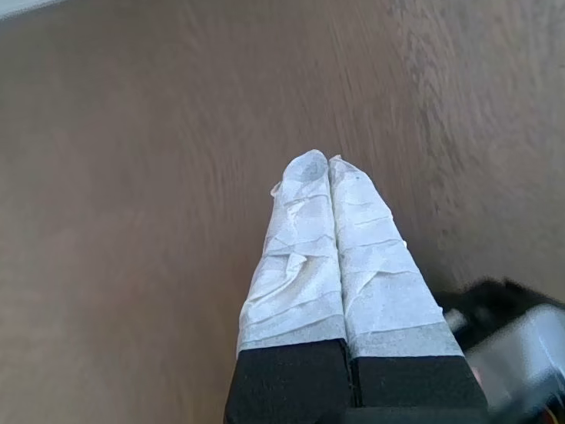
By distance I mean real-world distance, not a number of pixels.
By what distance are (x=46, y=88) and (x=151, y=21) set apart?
0.135 meters

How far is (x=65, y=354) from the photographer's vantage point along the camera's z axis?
0.598 meters

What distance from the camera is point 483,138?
807mm

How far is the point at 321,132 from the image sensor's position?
676mm

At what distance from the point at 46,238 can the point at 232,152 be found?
237 millimetres

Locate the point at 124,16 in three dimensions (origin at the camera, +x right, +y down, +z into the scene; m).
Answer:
(-0.171, -0.212, 0.533)

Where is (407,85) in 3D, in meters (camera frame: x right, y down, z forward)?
(0.178, -0.182, 0.717)

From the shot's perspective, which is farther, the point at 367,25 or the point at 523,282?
the point at 523,282

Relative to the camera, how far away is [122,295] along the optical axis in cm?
61.0

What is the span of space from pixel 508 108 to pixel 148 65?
581mm

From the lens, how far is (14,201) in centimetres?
53.1

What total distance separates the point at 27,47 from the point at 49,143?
3.95 inches

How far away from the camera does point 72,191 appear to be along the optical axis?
21.85 inches

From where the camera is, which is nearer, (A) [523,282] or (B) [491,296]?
(B) [491,296]

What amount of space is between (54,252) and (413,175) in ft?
1.665

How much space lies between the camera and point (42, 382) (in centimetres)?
59.5

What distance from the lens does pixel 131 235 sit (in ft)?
1.959

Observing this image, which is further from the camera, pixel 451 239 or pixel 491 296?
pixel 451 239

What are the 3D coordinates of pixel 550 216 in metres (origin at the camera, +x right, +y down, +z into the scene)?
(0.496, 0.008, 0.932)

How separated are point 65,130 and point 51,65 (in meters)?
0.069

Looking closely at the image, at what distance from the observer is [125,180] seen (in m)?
0.577
